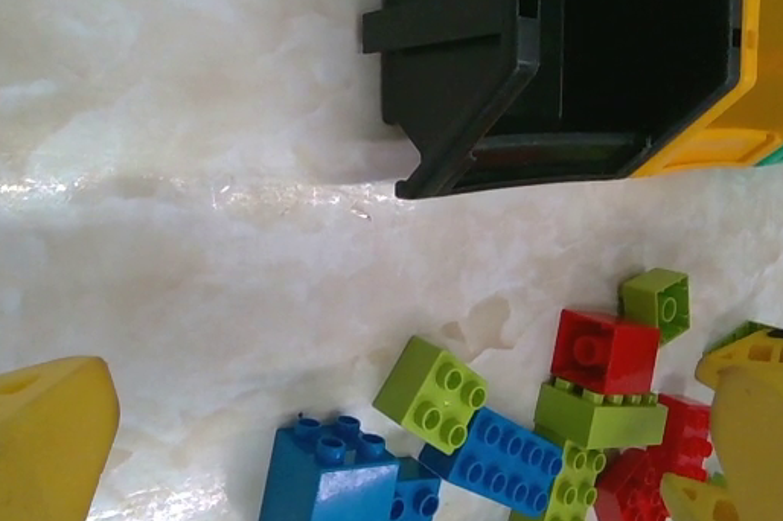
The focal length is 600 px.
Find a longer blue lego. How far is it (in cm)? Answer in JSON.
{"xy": [332, 474], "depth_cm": 18.4}
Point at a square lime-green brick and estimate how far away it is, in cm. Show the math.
Pixel: (430, 393)
Edge pixels: (392, 370), (471, 418)
Size in the image = sqrt((471 - 392)^2 + (418 - 370)^2) = 92 px
Actual size ≈ 3.7 cm
Depth = focal length * actual size / size in the image = 600 * 3.7 / 92 = 24.1 cm
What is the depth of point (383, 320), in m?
0.231
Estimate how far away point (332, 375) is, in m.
0.219
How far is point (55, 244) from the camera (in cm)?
16.3
